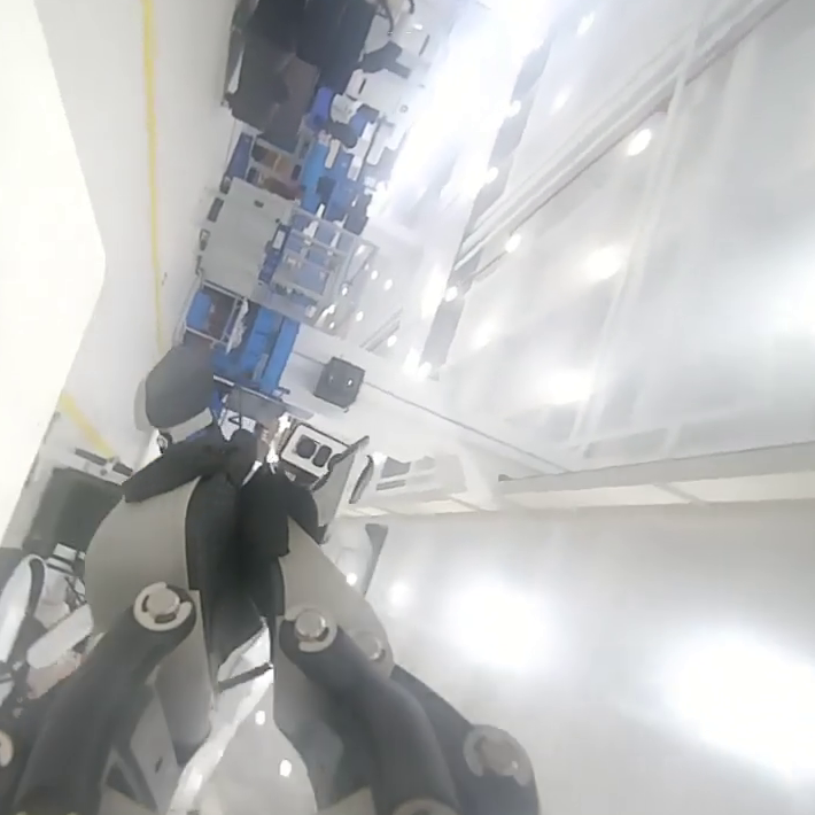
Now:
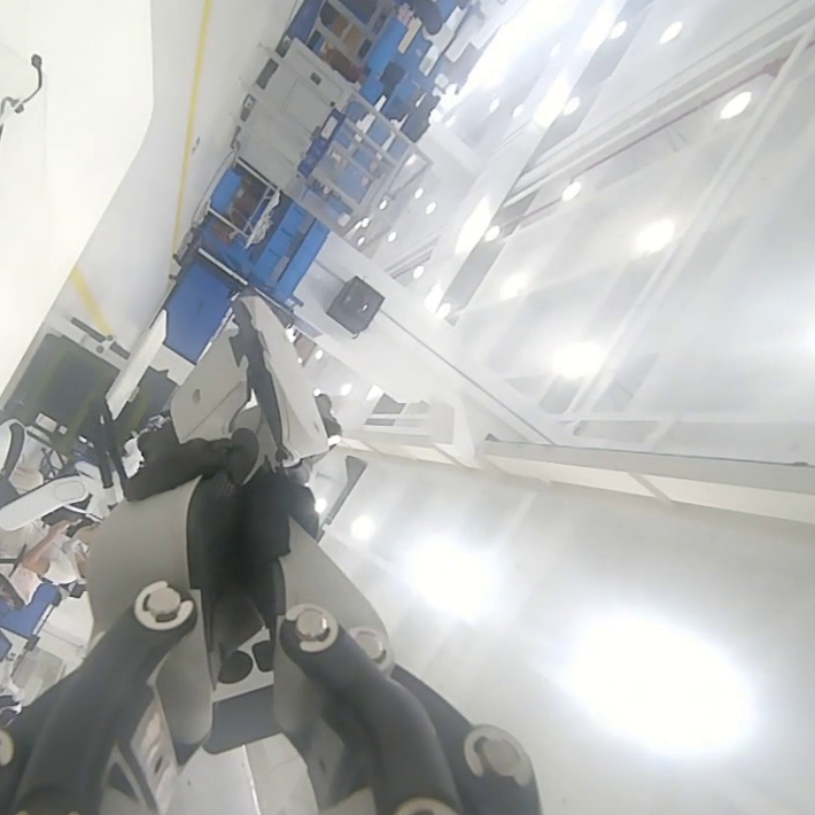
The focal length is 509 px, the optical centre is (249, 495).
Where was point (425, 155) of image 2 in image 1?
[371, 243]
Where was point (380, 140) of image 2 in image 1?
[327, 240]
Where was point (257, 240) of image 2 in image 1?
[236, 345]
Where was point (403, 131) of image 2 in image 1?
[346, 228]
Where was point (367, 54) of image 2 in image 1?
[300, 175]
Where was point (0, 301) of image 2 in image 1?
out of view
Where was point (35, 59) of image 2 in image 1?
out of view
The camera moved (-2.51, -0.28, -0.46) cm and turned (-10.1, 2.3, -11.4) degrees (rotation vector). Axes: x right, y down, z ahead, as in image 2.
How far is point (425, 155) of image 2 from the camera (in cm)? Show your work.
In image 1: (371, 243)
Lens distortion: small
With the camera's turn undone = (371, 243) rotated by (10.1, -2.3, 11.4) degrees = (423, 155)
Shift in x = 423 − 425 = -2 px, too small to triangulate
Depth by eye ≈ 578.2 cm
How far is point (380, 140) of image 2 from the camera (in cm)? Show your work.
In image 1: (327, 240)
Lens distortion: small
With the camera's turn undone = (327, 240) rotated by (10.1, -2.3, 11.4) degrees = (377, 140)
Shift in x = 377 − 380 = -3 px, too small to triangulate
Depth by eye ≈ 532.0 cm
